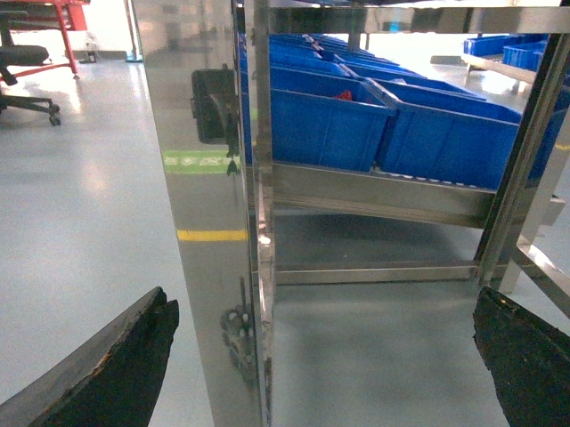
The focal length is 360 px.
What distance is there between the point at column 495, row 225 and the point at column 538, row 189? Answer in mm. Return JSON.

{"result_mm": 146}

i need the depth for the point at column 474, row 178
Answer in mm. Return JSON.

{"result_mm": 922}

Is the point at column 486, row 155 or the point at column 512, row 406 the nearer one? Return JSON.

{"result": "point at column 512, row 406"}

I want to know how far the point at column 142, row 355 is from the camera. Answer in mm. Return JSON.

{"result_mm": 82}

